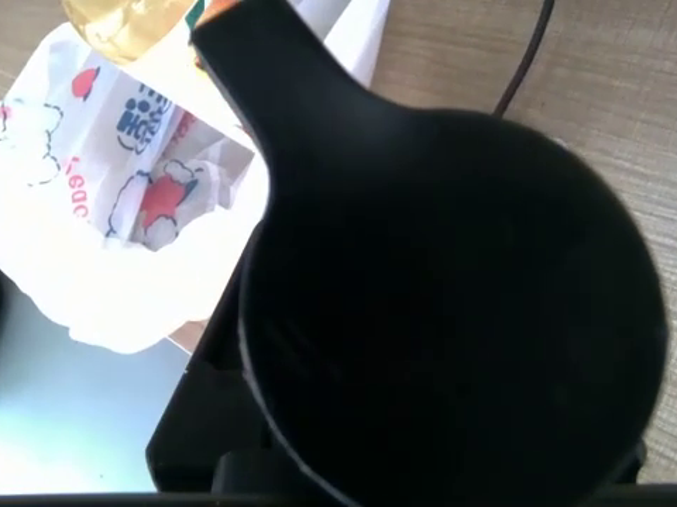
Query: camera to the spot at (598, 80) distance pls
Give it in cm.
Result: The estimated depth of the spot at (598, 80) from the camera is 23.2 cm.
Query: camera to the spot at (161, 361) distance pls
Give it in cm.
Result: The estimated depth of the spot at (161, 361) from the camera is 121.8 cm.
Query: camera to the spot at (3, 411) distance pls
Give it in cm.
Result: The estimated depth of the spot at (3, 411) from the camera is 142.5 cm.
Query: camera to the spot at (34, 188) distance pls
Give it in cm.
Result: The estimated depth of the spot at (34, 188) from the camera is 32.3 cm.
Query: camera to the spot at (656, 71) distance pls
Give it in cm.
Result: The estimated depth of the spot at (656, 71) from the camera is 22.2 cm.
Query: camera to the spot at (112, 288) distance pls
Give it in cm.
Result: The estimated depth of the spot at (112, 288) from the camera is 24.8 cm.
